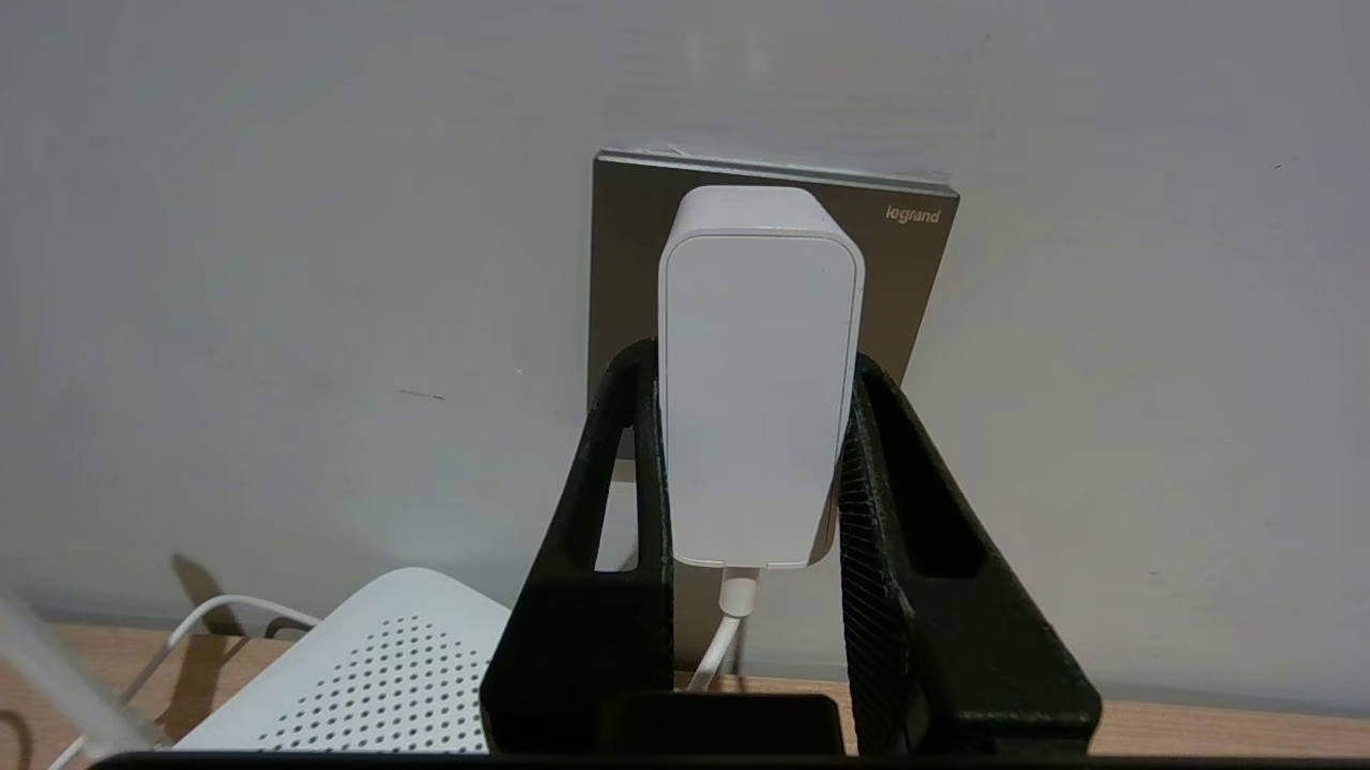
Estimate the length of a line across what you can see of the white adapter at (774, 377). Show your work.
True span ≈ 2.9 cm
Endpoints: (658, 377), (851, 377)
Span in pixels = 851 - 658 = 193 px
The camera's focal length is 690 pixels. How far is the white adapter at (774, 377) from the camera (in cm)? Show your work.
Distance = focal length × true span / span in pixels = 690 × 2.9 / 193 = 10.4 cm
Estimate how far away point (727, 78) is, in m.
0.163
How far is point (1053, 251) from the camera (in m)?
0.188
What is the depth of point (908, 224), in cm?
17.2
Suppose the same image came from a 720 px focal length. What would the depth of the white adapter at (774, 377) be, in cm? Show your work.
Distance = focal length × true span / span in pixels = 720 × 2.9 / 193 = 10.8 cm
